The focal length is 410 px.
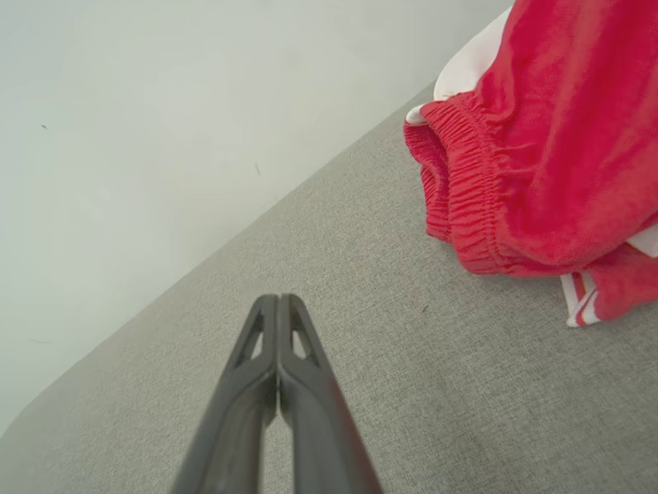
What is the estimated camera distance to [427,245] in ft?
0.814

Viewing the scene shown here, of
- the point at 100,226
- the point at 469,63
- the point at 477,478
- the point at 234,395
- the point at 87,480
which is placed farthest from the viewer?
the point at 100,226

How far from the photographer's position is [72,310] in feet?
2.260

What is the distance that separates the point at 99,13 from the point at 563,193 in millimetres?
542

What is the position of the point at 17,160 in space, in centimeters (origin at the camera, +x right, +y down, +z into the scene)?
(-44.6, -12.6, 54.1)

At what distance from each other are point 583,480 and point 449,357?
67 millimetres

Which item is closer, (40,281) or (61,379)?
(61,379)

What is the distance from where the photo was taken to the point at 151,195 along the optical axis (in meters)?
0.593

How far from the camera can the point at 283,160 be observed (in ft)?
1.939

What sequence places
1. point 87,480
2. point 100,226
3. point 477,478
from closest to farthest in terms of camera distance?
1. point 477,478
2. point 87,480
3. point 100,226

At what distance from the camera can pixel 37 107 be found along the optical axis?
20.05 inches

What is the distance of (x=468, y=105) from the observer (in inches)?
7.59

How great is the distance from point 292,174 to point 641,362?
0.505 meters

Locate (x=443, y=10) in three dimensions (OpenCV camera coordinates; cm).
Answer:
(13.8, -28.8, 51.6)

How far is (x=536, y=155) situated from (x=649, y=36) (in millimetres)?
55

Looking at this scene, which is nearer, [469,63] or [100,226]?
[469,63]

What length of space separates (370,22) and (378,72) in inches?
2.32

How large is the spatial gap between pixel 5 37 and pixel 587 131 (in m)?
0.617

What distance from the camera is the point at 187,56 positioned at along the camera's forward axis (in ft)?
1.654

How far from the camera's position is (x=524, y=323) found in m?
0.182

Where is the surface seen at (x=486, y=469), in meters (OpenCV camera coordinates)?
(0.059, 0.084, 0.155)

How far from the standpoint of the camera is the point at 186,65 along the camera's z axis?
51.0cm

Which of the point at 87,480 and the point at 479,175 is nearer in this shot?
the point at 479,175
